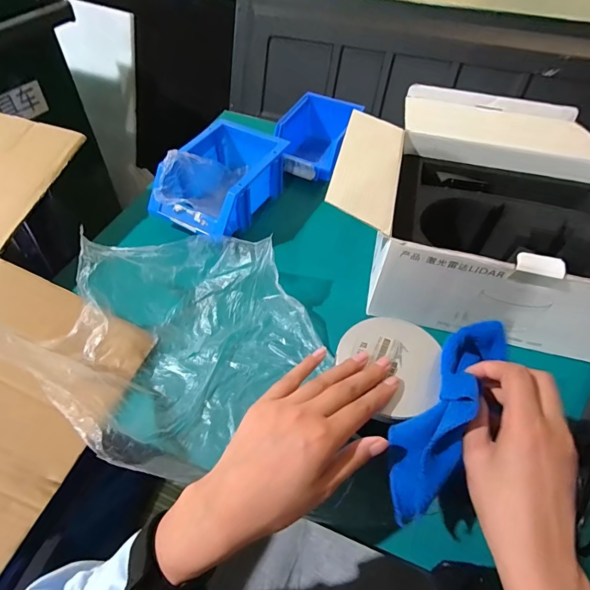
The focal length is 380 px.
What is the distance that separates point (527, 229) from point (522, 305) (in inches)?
3.50

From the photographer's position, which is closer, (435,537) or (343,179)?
(435,537)

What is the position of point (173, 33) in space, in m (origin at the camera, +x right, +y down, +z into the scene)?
(-0.420, -0.892, 1.326)

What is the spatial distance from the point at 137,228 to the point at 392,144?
1.211ft

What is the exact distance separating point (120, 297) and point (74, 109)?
1.10 meters

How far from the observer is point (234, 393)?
0.39 metres

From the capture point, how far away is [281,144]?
1.788 feet

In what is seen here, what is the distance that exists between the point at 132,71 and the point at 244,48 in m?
0.64

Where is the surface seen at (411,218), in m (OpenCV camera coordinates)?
(0.128, -0.083, 0.424)

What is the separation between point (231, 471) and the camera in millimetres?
253

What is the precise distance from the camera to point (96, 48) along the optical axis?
4.319 feet

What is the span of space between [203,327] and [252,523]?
0.24 meters

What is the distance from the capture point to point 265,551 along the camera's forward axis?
474mm

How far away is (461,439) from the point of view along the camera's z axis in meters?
0.29

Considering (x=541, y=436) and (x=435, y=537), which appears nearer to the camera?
(x=541, y=436)

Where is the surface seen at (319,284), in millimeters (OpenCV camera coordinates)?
(32, -12, 495)

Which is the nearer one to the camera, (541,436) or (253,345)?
(541,436)

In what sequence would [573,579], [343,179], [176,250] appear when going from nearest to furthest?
[573,579]
[343,179]
[176,250]

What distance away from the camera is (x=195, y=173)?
54.6 centimetres

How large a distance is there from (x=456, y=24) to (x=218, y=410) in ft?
2.98

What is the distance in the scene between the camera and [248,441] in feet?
0.87

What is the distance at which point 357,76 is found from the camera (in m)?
0.89

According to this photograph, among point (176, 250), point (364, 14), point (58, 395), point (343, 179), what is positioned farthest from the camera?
point (364, 14)
